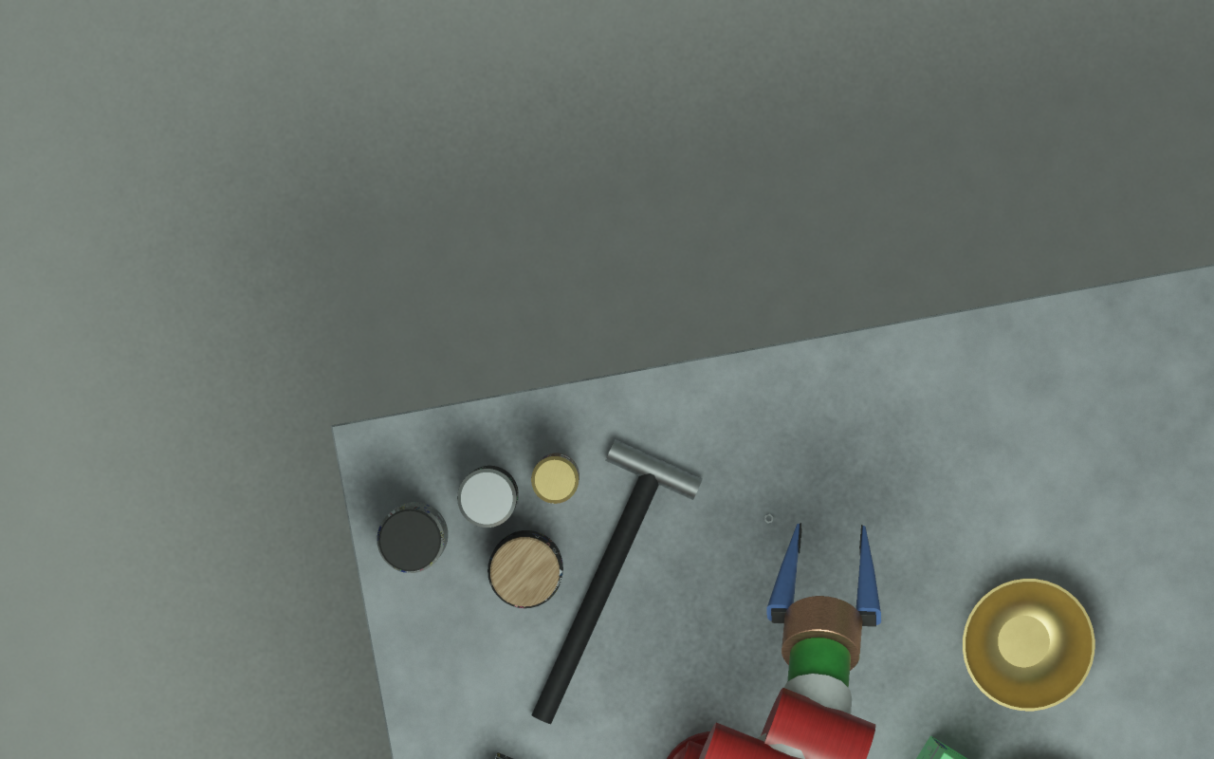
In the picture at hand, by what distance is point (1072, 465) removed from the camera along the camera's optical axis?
185.95 inches

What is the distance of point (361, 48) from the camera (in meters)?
5.634

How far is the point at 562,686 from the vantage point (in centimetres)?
470.2

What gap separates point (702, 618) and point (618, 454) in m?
0.212

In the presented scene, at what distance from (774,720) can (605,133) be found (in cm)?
155.4

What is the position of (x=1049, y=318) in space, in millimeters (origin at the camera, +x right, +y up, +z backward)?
(507, 70, -4722)

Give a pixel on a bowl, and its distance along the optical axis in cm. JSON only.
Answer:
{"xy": [1028, 644], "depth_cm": 472.1}

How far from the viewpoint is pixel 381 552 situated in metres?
4.586

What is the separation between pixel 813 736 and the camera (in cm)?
425.3

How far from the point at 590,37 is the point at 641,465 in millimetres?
1096

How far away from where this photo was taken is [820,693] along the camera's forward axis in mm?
4300

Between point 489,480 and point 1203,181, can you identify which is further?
point 1203,181

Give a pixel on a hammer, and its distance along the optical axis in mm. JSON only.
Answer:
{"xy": [612, 563], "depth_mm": 4699}

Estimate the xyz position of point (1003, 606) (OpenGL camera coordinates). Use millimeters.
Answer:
(454, -260, -4714)

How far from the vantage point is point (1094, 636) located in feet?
15.310

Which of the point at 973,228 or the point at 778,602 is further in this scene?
the point at 973,228

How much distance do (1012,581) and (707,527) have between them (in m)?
0.354

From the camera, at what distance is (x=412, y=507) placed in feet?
15.100

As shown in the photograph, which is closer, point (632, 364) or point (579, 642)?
point (579, 642)
